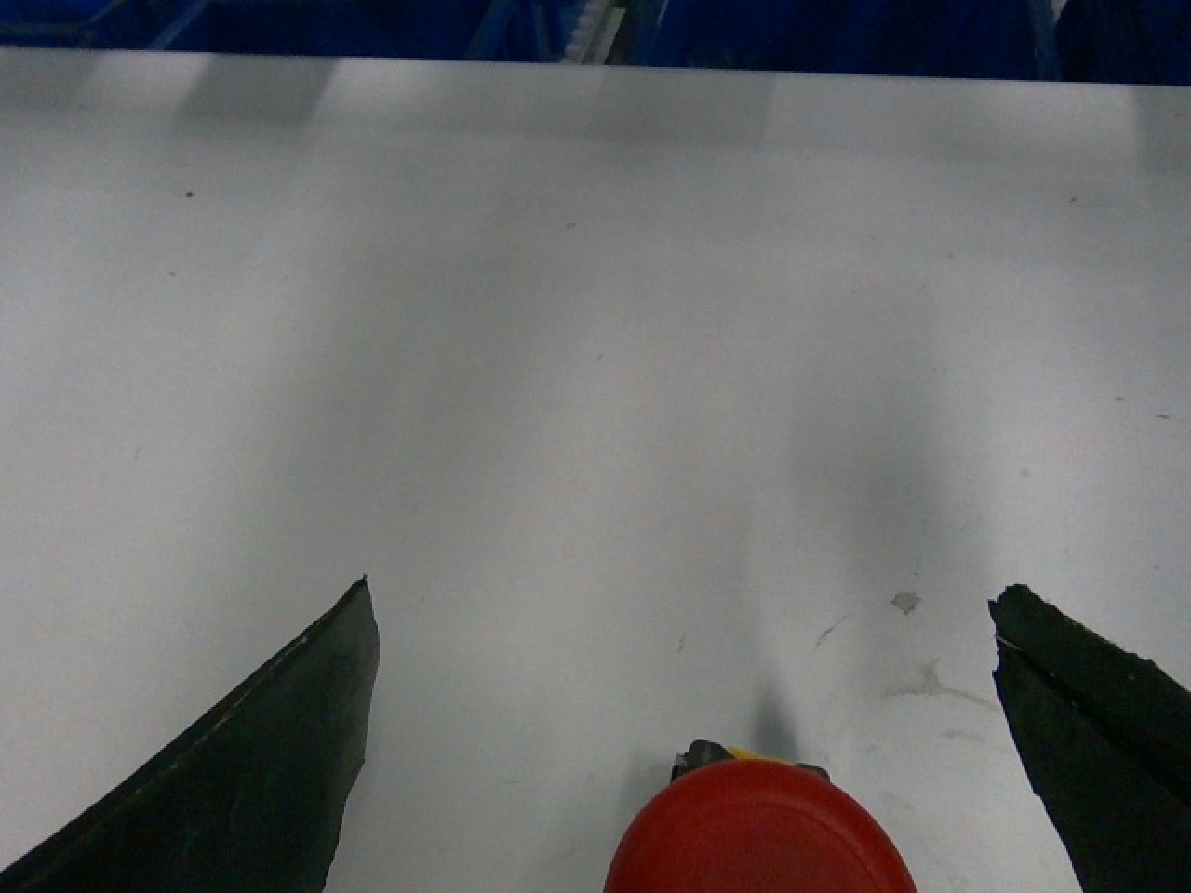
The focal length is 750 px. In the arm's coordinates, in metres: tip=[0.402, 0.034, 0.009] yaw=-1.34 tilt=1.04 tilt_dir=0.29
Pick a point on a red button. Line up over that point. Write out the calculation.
Red button: pixel (760, 834)
Going straight down, the gripper lands at: (693, 717)
Gap right in the image ≈ 0.008 m
Gap up in the image ≈ -0.024 m
Image right, in the arm's axes = (cos(yaw), sin(yaw)) = (cos(-1.34), sin(-1.34)) = (0.229, -0.973)
Image up, in the arm's axes = (-sin(yaw), cos(yaw)) = (0.973, 0.229)
Move = gap right · image right + gap up · image up = 0.008 · (0.229, -0.973) + (-0.024) · (0.973, 0.229) = (-0.022, -0.013) m
Target = tip + move = (0.402, 0.034) + (-0.022, -0.013) = (0.380, 0.021) m
Length of the move = √((-0.022)² + (-0.013)²) = 0.026 m
Lined up before the move (within 0.02 m)? 0.026 ≥ 0.02, so no
